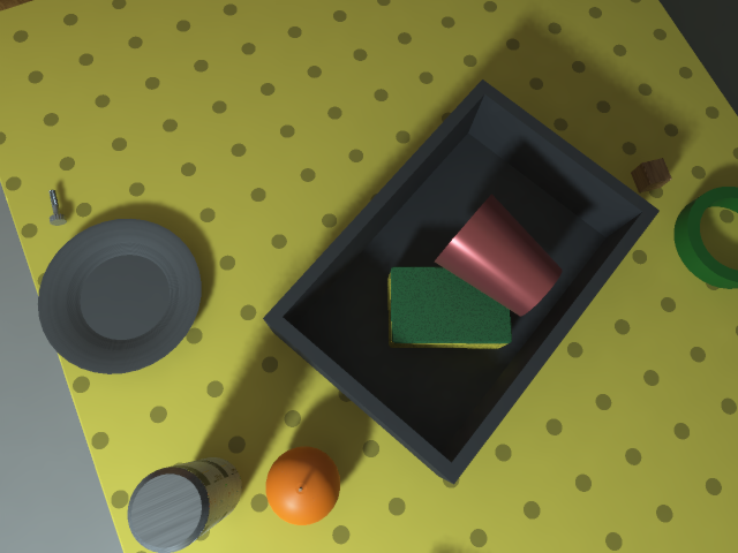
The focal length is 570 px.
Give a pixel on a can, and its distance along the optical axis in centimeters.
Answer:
[182, 502], 37.1 centimeters

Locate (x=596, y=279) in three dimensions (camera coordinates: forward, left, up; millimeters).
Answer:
(486, -195, -2)

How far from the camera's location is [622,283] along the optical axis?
56.5cm

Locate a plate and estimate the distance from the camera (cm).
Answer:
[119,296], 53.5 cm

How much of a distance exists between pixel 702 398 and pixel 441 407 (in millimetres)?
251

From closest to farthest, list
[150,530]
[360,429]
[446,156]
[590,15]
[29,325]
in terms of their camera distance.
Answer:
[150,530] < [360,429] < [446,156] < [590,15] < [29,325]

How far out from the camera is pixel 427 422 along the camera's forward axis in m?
0.52

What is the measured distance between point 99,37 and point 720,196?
2.185 ft

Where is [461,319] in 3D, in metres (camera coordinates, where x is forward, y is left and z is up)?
(0.507, -0.083, -0.039)

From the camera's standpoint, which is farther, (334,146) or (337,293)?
(334,146)

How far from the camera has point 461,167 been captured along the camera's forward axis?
1.924ft

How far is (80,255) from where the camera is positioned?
536mm

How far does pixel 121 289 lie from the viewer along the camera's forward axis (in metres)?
0.54

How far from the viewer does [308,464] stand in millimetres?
458

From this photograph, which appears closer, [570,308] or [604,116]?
[570,308]

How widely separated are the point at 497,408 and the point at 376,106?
1.105 ft

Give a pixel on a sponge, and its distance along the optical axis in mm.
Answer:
[443, 311], 508 mm

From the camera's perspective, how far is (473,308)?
0.51m

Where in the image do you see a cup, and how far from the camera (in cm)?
(501,259), 45.8 cm

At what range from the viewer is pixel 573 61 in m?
0.63

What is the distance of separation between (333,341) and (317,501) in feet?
0.47
